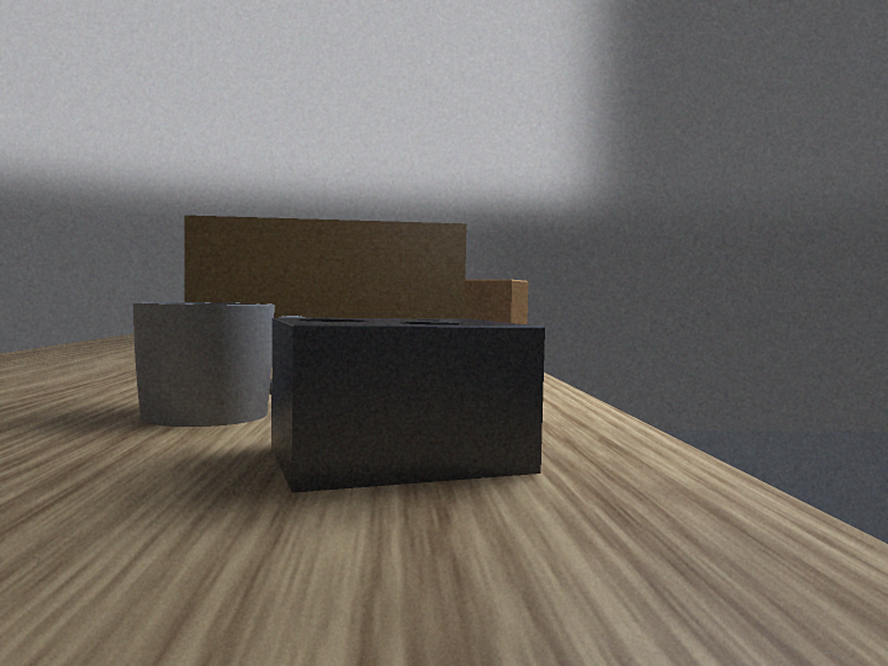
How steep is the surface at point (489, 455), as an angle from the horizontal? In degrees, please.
90°
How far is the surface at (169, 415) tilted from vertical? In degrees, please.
6°
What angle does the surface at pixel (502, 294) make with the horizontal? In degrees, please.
90°
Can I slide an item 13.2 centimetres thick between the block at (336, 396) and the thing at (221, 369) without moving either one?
no
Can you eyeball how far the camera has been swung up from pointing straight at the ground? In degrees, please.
87°
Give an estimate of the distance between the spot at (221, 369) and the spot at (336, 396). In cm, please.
14.7 centimetres
